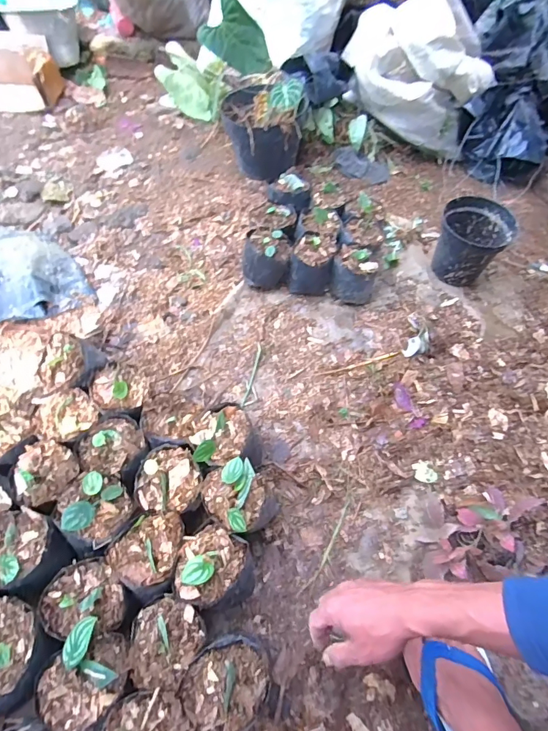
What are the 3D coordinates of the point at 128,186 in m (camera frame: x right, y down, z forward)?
(-0.384, -0.474, 1.131)

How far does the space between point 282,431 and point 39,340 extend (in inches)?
19.70

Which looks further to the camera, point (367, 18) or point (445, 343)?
point (367, 18)

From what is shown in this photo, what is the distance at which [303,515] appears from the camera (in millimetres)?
668

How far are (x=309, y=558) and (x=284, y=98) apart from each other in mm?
1100

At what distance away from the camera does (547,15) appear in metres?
1.250

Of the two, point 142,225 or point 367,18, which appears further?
point 367,18

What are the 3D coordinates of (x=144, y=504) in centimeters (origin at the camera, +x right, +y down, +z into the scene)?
(-17.9, 19.3, 59.2)

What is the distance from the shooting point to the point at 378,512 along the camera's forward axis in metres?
0.667

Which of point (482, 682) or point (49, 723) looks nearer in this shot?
point (49, 723)

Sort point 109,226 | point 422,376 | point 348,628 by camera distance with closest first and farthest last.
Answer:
point 348,628
point 422,376
point 109,226

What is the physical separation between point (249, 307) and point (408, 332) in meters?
0.334

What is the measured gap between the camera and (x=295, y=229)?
3.052ft

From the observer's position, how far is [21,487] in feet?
1.923

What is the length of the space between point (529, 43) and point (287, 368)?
120.0 cm

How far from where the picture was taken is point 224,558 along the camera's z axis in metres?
0.547

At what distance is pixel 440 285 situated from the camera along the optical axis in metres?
0.969

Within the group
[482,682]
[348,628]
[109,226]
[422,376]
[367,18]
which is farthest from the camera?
[367,18]

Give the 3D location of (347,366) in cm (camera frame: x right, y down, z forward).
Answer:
(14.4, 0.2, 83.6)

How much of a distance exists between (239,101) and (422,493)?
42.57 inches

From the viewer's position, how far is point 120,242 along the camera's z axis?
100.5cm

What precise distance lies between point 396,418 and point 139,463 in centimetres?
43.9

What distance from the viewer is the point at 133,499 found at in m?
0.594
